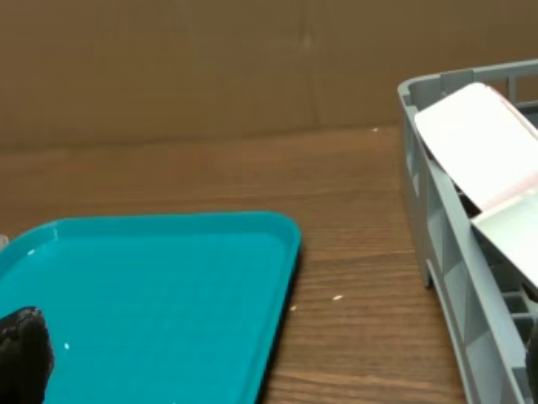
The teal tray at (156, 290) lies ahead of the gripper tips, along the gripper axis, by 250 mm.
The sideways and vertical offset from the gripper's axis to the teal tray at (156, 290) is 108 mm left and 200 mm down.
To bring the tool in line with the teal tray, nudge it left.
